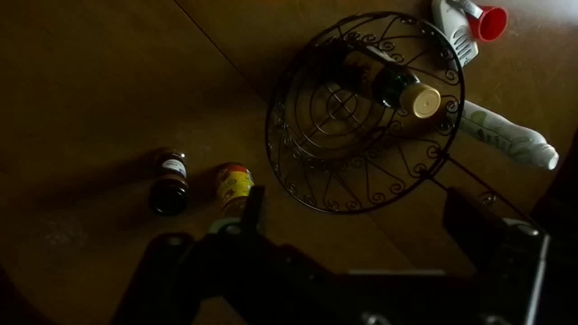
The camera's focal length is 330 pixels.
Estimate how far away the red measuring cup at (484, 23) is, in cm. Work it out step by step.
Real span ≈ 6.2 cm
Edges: (469, 23), (506, 23)
Span in pixels = 506 - 469 = 37 px
Depth = focal length × real span / span in pixels = 330 × 6.2 / 37 = 55.3 cm
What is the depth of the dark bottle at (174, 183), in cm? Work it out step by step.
Real span ≈ 4.1 cm
Edges: (155, 180), (187, 185)
Span in pixels = √((187 - 155)² + (185 - 180)²) = 32 px
Depth = focal length × real span / span in pixels = 330 × 4.1 / 32 = 42.3 cm
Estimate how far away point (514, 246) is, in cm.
9.9
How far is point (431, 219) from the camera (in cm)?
76.4
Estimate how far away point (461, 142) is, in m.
0.684
